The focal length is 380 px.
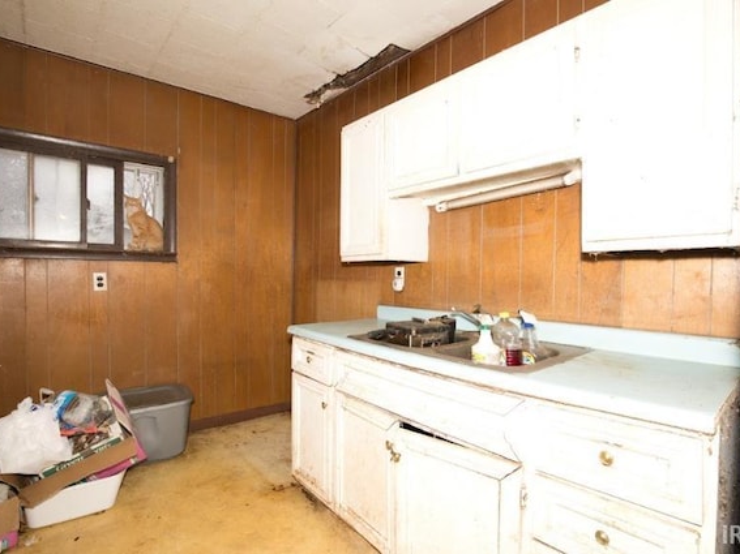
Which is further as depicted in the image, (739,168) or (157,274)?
(157,274)

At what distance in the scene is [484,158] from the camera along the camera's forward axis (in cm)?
156

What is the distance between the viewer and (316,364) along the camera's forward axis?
194 cm

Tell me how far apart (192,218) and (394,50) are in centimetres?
185

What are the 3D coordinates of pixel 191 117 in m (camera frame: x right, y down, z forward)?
(-1.33, -1.19, 2.90)

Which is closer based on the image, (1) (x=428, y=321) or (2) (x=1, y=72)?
(1) (x=428, y=321)

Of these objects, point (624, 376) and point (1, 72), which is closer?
point (624, 376)

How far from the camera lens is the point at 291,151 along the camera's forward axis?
11.1ft

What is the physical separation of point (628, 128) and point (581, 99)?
19 centimetres

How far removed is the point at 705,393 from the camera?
937mm

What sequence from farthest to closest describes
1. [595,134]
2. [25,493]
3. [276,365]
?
[276,365] > [25,493] > [595,134]

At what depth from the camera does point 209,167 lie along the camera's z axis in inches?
117

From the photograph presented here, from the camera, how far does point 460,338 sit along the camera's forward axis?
6.04 ft

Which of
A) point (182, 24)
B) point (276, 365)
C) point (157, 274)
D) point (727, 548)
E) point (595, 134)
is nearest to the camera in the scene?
point (727, 548)

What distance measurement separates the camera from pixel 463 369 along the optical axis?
48.5 inches

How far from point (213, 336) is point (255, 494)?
1305 millimetres

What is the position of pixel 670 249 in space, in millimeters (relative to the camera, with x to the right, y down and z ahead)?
(984, -89, 1231)

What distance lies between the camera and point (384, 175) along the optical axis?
205 cm

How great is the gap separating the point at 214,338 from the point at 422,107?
2.28m

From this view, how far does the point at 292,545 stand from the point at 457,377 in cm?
115

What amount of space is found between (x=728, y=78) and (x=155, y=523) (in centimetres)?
277

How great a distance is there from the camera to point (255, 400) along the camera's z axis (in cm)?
323

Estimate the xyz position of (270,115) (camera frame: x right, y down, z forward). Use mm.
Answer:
(-838, -1372, 3269)
